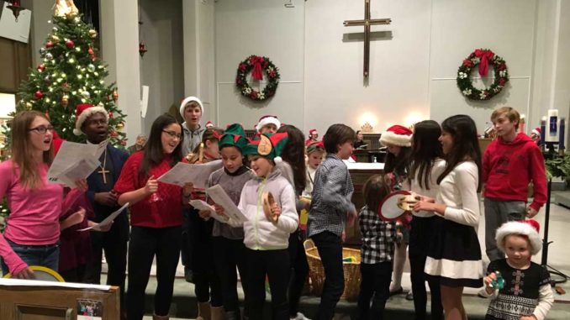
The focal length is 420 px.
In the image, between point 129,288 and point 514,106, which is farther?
point 514,106

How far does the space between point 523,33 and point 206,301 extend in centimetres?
902

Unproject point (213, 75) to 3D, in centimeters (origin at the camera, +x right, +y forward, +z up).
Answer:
(-181, 1059, 216)

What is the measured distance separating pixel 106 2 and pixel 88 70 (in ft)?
7.60

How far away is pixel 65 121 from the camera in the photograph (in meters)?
4.20

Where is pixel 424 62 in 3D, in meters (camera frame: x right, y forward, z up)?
(3.14, 9.39, 2.20)

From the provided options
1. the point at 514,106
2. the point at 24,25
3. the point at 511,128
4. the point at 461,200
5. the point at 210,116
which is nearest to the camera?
the point at 461,200

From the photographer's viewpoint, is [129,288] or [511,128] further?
[511,128]

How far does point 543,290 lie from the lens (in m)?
2.02

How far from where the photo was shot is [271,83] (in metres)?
10.1

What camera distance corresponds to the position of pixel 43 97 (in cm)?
418

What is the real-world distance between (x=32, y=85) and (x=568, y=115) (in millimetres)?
8918

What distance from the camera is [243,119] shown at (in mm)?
10523

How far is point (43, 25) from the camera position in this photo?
6.90 m

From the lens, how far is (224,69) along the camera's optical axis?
10.5m

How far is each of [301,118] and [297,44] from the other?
5.84 feet

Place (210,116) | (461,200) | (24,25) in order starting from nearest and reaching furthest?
(461,200), (24,25), (210,116)

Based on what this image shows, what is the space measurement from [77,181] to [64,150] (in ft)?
0.86

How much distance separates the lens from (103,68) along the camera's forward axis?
14.8ft

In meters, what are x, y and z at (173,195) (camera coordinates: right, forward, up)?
(-0.64, 2.40, -0.20)

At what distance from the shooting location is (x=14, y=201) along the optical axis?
1.99 m

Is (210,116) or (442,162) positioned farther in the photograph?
(210,116)

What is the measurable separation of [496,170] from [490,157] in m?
0.14
